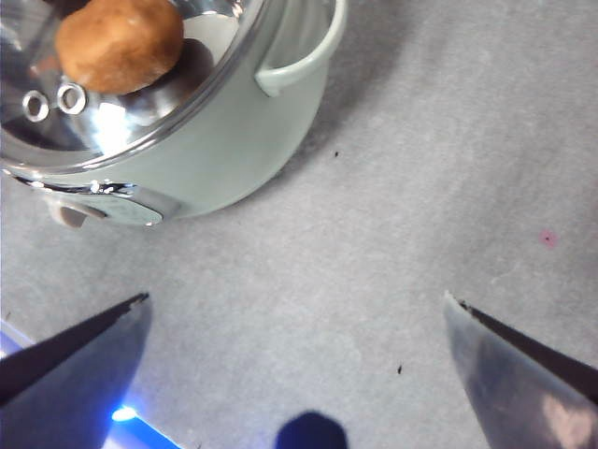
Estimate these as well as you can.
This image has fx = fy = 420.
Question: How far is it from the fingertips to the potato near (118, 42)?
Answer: Estimated at 23.8 cm.

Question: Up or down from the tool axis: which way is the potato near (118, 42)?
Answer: Move up.

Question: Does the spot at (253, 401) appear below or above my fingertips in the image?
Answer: In the image, the spot at (253, 401) is below the fingertips.

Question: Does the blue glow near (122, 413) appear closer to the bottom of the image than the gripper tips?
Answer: Yes.

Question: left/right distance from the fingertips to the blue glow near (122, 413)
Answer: About 2.3 cm to the left.

